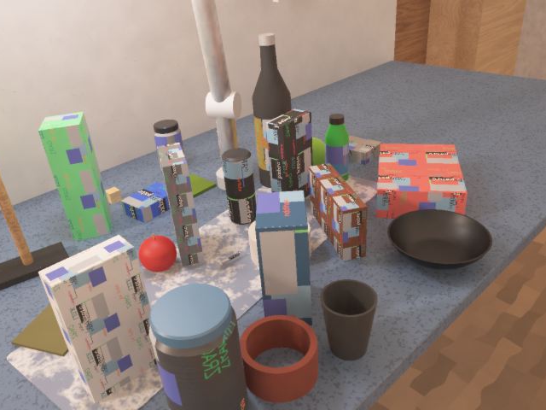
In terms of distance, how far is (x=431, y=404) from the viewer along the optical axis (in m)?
1.385

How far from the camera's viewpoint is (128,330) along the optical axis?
0.556 metres

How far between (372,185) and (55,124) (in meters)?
0.604

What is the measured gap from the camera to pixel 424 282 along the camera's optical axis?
0.713 m

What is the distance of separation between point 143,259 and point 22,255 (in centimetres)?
21.9

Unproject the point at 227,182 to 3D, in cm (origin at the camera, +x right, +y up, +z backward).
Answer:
(-8.1, 4.0, -84.6)

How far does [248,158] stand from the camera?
828 mm

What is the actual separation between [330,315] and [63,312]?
0.960ft

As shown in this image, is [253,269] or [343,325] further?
[253,269]

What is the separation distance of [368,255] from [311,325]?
0.604 feet

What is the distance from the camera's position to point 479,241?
0.756 metres

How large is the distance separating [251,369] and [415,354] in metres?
0.219

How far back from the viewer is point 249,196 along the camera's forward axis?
85.9cm

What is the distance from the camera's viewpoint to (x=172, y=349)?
44.6 cm

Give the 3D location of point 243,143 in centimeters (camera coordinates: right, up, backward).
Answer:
(-7.7, 16.0, -123.7)

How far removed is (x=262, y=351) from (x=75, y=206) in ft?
1.487

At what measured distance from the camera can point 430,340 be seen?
63.4cm

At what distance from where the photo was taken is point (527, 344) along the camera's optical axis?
61.17 inches

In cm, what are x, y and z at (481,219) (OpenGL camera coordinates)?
(36.3, -2.4, -84.9)
